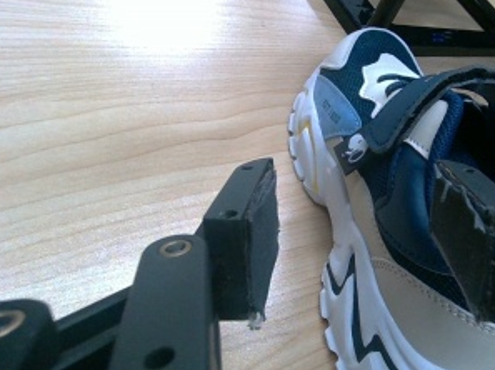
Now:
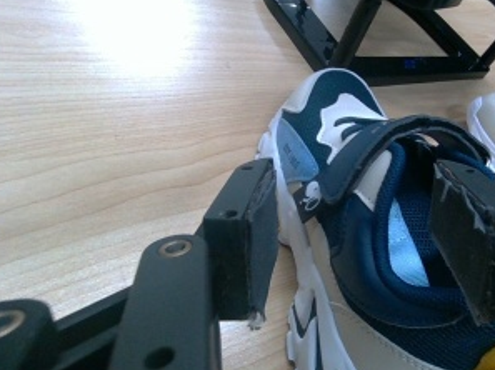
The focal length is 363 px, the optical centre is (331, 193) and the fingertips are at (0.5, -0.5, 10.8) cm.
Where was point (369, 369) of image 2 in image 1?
[410, 324]
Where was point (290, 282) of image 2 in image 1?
[325, 242]
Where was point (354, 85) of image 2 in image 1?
[395, 46]
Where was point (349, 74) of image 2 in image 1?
[389, 34]
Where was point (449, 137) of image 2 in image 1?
out of view
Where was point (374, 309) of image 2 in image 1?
[424, 260]
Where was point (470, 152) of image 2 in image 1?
out of view
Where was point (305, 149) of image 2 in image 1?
[347, 103]
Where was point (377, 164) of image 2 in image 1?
[431, 112]
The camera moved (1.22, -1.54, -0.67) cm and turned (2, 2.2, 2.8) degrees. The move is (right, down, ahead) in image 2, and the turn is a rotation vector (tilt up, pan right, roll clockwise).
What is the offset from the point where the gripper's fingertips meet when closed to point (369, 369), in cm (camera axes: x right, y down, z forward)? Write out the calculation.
Same point in image 1: (410, 324)
Lens distortion: small
Corrected for the turn = (410, 324) rotated by (-2, -2.2, -2.8) degrees = (403, 334)
Disparity in y = 334 − 369 = -35 px
Pixels from centre = 334 − 193 = 141 px
Depth = (focal length × move down − pixels from centre × move ahead) ÷ disparity = (363 × (-1.54) − 141 × (-0.67)) ÷ (-35) = (-559.02 − (-94.47)) ÷ (-35) = -464.55 ÷ (-35) = 13.3 cm
Right of the camera = (x − centre x) × depth ÷ focal length = (369 − 331) × 13.3 ÷ 363 = 1.4 cm
Down from the camera = (y − centre y) × depth ÷ focal length = (369 − 193) × 13.3 ÷ 363 = 6.4 cm
Offset = (right, down, depth) − fingertips = (1.4, 6.4, 13.3) − (0.5, -0.5, 10.8) = (0.9, 6.9, 2.5) cm
Between the fingers? no
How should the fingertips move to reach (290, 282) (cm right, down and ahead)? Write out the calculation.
Same point in image 1: (325, 242)
Lens distortion: small
Corrected for the turn = (325, 242) rotated by (-2, -2.2, -2.8) degrees = (314, 256)
Disparity in y = 256 − 282 = -26 px
Pixels from centre = 256 − 193 = 63 px
Depth = (focal length × move down − pixels from centre × move ahead) ÷ disparity = (363 × (-1.54) − 63 × (-0.67)) ÷ (-26) = (-559.02 − (-42.21)) ÷ (-26) = -516.81 ÷ (-26) = 19.9 cm
Right of the camera = (x − centre x) × depth ÷ focal length = (290 − 331) × 19.9 ÷ 363 = -2.2 cm
Down from the camera = (y − centre y) × depth ÷ focal length = (282 − 193) × 19.9 ÷ 363 = 4.9 cm
Offset = (right, down, depth) − fingertips = (-2.2, 4.9, 19.9) − (0.5, -0.5, 10.8) = (-2.7, 5.4, 9.1) cm
Between the fingers? no
